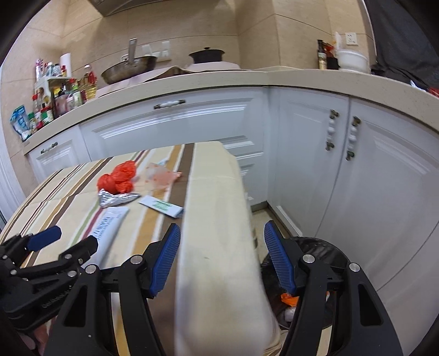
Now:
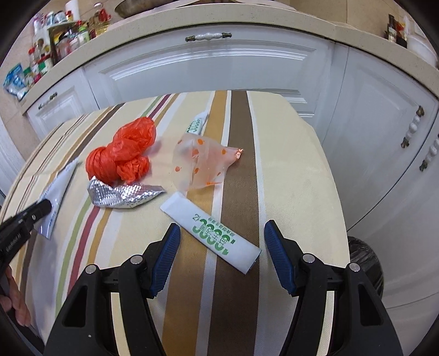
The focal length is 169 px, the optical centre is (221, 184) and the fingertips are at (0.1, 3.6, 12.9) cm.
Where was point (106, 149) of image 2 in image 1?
[109, 175]
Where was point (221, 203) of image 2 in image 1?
[168, 196]
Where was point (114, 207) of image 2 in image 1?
[113, 204]
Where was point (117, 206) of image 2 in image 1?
[115, 203]
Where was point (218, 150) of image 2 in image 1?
[169, 173]
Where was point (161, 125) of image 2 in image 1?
[139, 168]
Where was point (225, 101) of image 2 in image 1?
[179, 150]
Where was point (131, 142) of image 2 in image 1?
[123, 173]
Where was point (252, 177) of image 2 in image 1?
[186, 184]
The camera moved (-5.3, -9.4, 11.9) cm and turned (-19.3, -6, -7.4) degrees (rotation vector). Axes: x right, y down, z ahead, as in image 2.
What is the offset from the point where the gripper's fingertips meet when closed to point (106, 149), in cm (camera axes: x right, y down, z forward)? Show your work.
In image 1: (109, 175)
Lens distortion: significant, but it mostly cancels in the depth
Corrected for the turn = (109, 175) rotated by (19.3, 6, 7.4) degrees = (130, 103)
Shift in y = 103 - 149 = -46 px
Pixels from centre = 103 - 184 = -81 px
Depth = (focal length * move down - pixels from centre * move ahead) / shift = (169 * (-9.4) - (-81) * 11.9) / (-46) = (-1588.6 - (-963.9)) / (-46) = -624.7 / (-46) = 13.6 cm
Right of the camera ~ -11.4 cm
Down from the camera ~ -3.4 cm
Offset = (right, down, depth) - fingertips = (-11.4, -3.4, 13.6) - (0.1, 3.6, 12.9) = (-11.5, -7.0, 0.7) cm
Between the fingers? no
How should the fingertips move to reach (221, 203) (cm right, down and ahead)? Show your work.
In image 1: (168, 196)
Lens distortion: small
Corrected for the turn = (168, 196) rotated by (19.3, 6, 7.4) degrees = (188, 133)
Shift in y = 133 - 203 = -70 px
Pixels from centre = 133 - 184 = -51 px
Depth = (focal length * move down - pixels from centre * move ahead) / shift = (169 * (-9.4) - (-51) * 11.9) / (-70) = (-1588.6 - (-606.9)) / (-70) = -981.7 / (-70) = 14.0 cm
Right of the camera = (x - centre x) * depth / focal length = (221 - 221) * 14.0 / 169 = 0.0 cm
Down from the camera = (y - centre y) * depth / focal length = (203 - 184) * 14.0 / 169 = 1.6 cm
Offset = (right, down, depth) - fingertips = (0.0, 1.6, 14.0) - (0.1, 3.6, 12.9) = (-0.1, -2.0, 1.1) cm
Between the fingers? no
